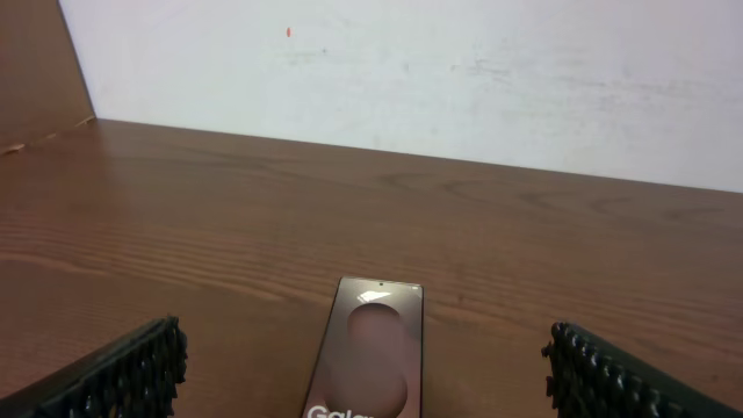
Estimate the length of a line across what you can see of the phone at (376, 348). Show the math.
Actual span ≈ 7.7 cm
Edge pixels: (321, 347), (422, 349)
Apparent span = √((422 - 321)² + (349 - 347)²) = 101 px
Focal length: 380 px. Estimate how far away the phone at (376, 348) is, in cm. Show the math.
Depth = focal length × actual span / apparent span = 380 × 7.7 / 101 = 29.0 cm
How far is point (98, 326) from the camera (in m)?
0.287
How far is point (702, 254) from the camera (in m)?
0.437
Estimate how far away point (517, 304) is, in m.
0.343
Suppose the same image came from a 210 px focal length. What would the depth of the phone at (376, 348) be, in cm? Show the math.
Depth = focal length × actual span / apparent span = 210 × 7.7 / 101 = 16.0 cm
